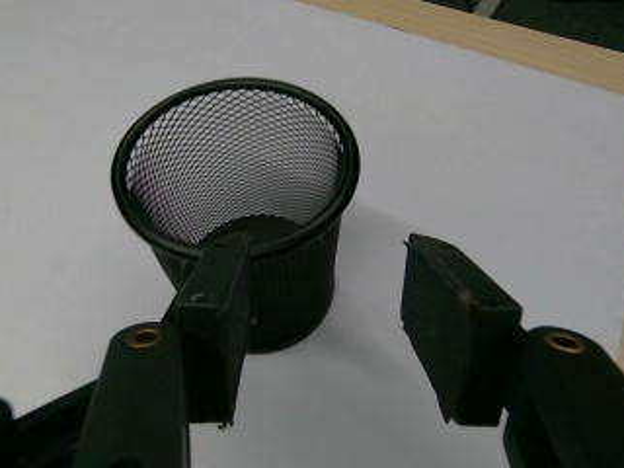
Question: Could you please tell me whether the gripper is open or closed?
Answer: The gripper is open, with a clear gap between its two jaws.

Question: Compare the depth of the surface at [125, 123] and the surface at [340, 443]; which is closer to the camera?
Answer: the surface at [340, 443]

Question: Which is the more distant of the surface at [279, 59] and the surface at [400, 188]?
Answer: the surface at [279, 59]

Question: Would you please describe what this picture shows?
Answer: The picture shows an empty black mesh cup standing on a white surface, with the two dark jaws of a gripper in the foreground and a light wood-coloured edge at the upper right.

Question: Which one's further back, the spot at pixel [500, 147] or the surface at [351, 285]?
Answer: the spot at pixel [500, 147]

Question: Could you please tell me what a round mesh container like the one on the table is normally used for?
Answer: It is normally used for holding pens, pencils and other small desk items.

